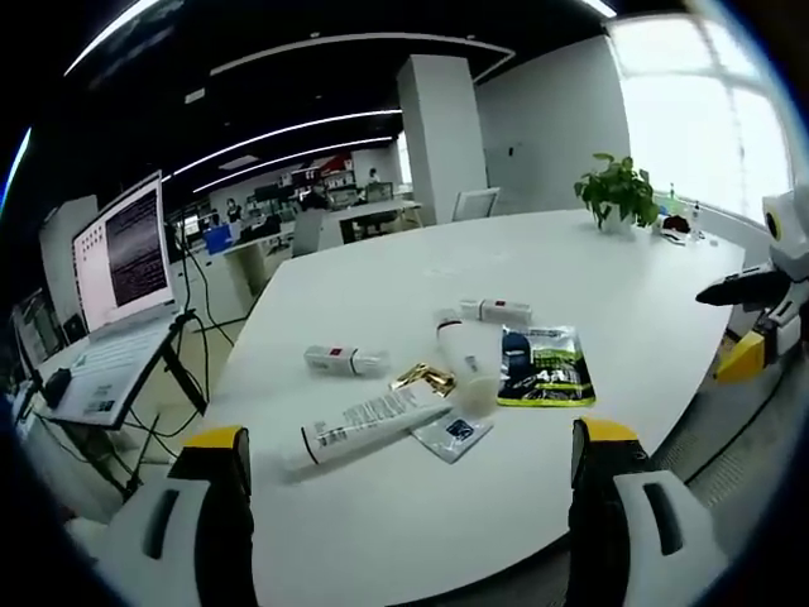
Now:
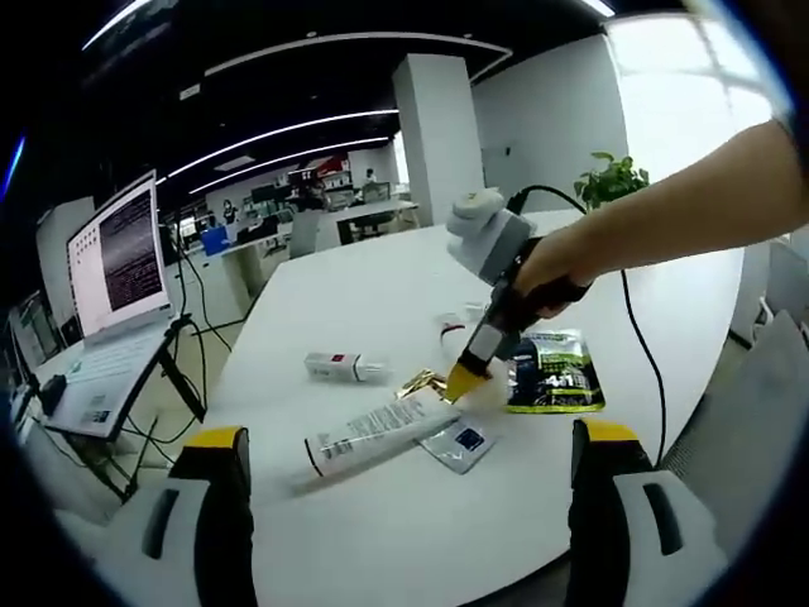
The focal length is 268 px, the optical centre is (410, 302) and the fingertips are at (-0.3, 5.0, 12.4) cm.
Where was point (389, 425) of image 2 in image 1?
[383, 415]
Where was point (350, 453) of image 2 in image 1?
[345, 441]
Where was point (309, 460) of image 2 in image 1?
[305, 448]
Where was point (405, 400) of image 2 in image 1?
[398, 391]
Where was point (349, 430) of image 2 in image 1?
[344, 419]
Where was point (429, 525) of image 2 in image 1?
[418, 512]
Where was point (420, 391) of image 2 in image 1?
[414, 383]
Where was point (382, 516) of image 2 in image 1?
[374, 502]
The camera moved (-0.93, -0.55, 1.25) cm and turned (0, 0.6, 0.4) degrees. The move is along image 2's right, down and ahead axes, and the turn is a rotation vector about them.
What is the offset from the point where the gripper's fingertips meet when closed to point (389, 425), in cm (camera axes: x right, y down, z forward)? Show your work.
In image 1: (383, 415)
Lens distortion: too large to triangulate
Estimated depth ≈ 24.4 cm
Right of the camera ≈ -2.0 cm
Down from the camera ≈ 12.1 cm
From the fingertips = (right, down, depth) − fingertips = (-2.0, 12.1, 24.4) − (-0.3, 5.0, 12.4) = (-1.7, 7.1, 12.0) cm
Between the fingers? no
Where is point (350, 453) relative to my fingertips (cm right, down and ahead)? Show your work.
In image 1: (345, 441)
Lens distortion: too large to triangulate
Estimated depth ≈ 21.5 cm
Right of the camera ≈ -5.5 cm
Down from the camera ≈ 13.9 cm
From the fingertips = (right, down, depth) − fingertips = (-5.5, 13.9, 21.5) − (-0.3, 5.0, 12.4) = (-5.2, 8.9, 9.1) cm
Between the fingers? no
